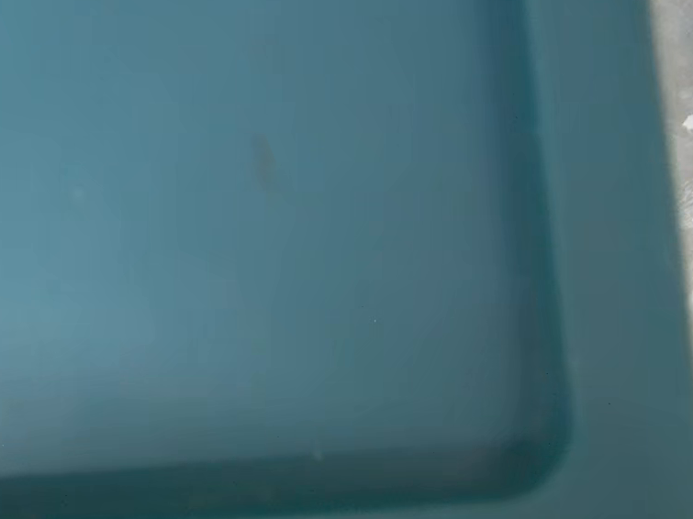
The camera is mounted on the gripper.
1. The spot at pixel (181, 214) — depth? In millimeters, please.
56 millimeters.
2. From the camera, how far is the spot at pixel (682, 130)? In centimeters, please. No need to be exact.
32 centimeters.
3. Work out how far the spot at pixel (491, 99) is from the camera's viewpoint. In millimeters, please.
62 millimeters.
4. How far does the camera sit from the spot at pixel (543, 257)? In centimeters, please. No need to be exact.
6 centimeters.
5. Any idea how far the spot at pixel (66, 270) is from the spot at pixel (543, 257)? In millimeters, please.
43 millimeters.
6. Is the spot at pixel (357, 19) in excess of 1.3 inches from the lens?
Yes.
